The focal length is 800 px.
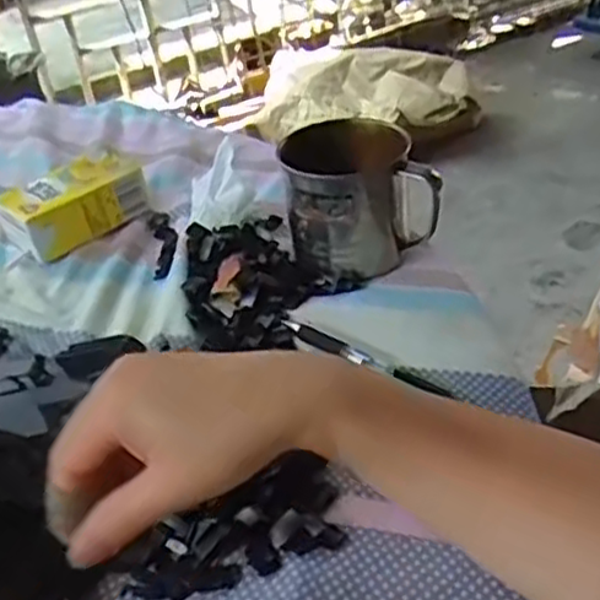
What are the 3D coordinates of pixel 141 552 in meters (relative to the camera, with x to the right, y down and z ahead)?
(-0.079, 0.126, 0.401)

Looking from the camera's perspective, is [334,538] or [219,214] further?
[219,214]

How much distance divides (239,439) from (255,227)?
358mm

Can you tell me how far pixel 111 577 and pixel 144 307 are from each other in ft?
0.72

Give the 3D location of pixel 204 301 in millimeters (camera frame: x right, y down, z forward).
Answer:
(-68, 1, 572)

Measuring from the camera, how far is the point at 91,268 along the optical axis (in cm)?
63.7

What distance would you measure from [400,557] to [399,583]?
0.048ft

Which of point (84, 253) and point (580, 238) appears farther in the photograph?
point (580, 238)

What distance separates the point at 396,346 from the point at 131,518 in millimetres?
238

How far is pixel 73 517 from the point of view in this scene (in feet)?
1.10

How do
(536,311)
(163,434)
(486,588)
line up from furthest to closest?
1. (536,311)
2. (486,588)
3. (163,434)

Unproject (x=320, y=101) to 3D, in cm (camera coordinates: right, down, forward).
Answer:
(6.7, -63.5, 255.6)

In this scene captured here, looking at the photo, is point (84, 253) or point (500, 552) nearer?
point (500, 552)

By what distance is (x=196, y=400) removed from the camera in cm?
30.9

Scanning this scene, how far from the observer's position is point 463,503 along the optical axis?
0.33 meters

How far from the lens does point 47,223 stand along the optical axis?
62.5 cm

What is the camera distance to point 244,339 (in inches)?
20.97

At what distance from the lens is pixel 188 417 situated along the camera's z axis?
306 mm

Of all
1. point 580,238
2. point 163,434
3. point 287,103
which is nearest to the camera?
point 163,434

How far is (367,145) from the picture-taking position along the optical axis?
585mm

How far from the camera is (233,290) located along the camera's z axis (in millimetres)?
578

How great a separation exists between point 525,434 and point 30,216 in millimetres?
430

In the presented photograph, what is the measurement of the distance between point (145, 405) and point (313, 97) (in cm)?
233.2
